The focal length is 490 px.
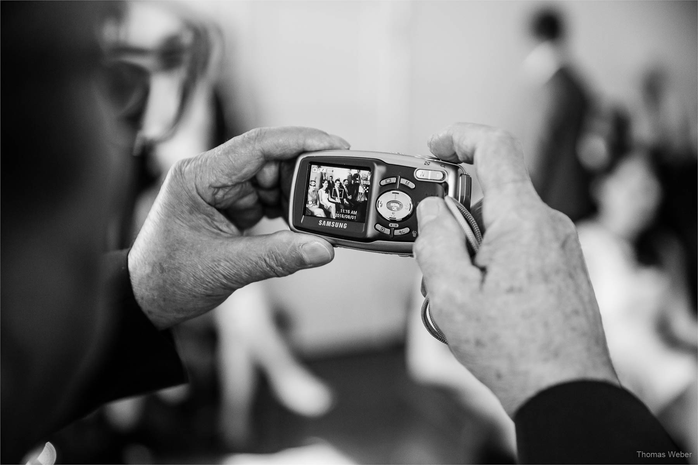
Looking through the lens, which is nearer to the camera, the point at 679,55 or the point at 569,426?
the point at 569,426

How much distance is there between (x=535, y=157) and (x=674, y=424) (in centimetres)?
148

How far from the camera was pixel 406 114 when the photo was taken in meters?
3.06

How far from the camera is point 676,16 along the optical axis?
384 cm

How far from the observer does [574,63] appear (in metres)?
3.41

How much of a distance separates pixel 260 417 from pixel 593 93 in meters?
3.00

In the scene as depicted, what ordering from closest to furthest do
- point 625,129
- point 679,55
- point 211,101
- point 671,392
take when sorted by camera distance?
1. point 671,392
2. point 211,101
3. point 625,129
4. point 679,55

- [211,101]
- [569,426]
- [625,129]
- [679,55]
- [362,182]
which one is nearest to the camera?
[569,426]

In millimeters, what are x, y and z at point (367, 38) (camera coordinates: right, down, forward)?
(111, -1176, 2963)

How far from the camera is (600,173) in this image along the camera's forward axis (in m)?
2.46

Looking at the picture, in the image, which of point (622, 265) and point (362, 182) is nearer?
point (362, 182)

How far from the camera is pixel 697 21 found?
389cm

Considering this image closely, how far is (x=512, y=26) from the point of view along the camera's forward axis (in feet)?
10.6

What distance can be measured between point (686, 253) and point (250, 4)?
2.62 m

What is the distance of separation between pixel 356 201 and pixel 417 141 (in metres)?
2.30

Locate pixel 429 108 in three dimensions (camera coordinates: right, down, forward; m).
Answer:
(0.51, -0.79, 3.13)

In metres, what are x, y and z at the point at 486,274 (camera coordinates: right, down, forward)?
(0.18, 0.06, 0.65)

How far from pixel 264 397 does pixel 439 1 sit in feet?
8.36

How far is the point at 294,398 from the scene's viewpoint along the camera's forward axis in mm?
2449

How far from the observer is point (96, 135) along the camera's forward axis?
497mm

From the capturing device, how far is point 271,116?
2812mm

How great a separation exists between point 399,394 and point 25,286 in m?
2.35

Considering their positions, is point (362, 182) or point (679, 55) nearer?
point (362, 182)
